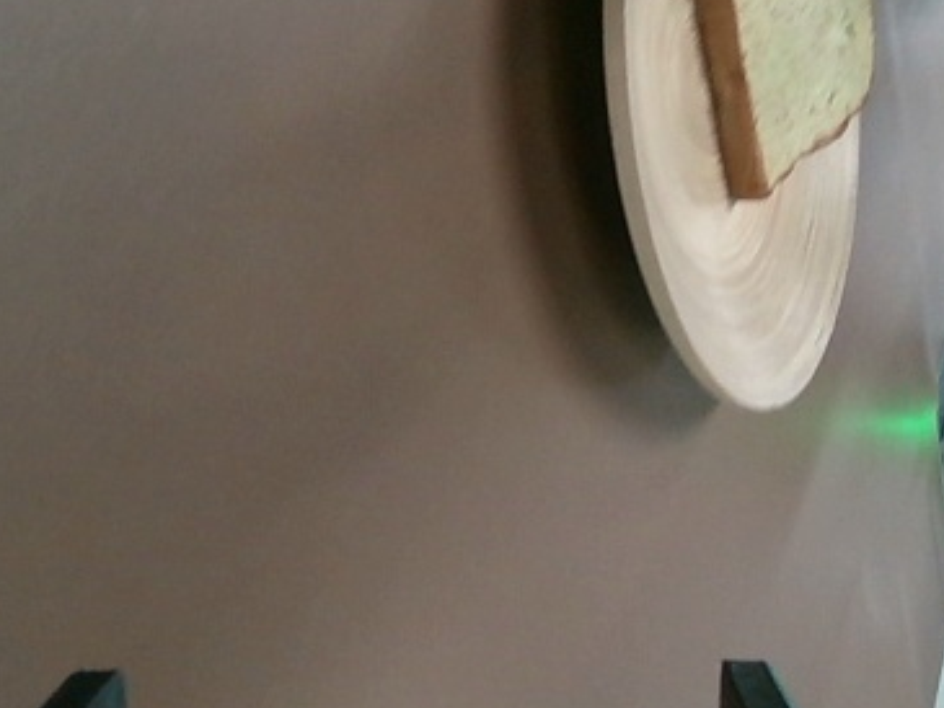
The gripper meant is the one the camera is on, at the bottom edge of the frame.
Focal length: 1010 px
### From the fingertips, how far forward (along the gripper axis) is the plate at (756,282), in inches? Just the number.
13.5

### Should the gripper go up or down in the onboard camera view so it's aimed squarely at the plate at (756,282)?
up

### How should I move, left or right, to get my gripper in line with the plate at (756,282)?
right

